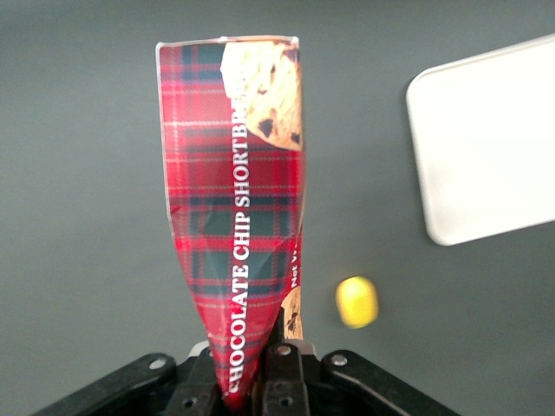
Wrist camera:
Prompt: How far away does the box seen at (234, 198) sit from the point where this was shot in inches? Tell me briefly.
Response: Estimated at 3.9 inches.

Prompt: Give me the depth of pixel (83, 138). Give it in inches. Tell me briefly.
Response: Approximately 19.1 inches.

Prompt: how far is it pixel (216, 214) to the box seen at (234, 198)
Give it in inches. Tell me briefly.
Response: Somewhere around 0.3 inches.

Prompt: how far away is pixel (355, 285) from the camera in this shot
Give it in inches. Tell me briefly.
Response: Looks like 20.0 inches.

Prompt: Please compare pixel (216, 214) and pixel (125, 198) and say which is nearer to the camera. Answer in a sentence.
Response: Pixel (216, 214) is closer.

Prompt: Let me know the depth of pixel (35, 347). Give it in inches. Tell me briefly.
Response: 21.5 inches or so.

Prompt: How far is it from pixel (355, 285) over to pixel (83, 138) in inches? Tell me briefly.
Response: ~17.9 inches

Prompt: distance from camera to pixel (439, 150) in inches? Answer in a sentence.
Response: The depth is 19.4 inches.

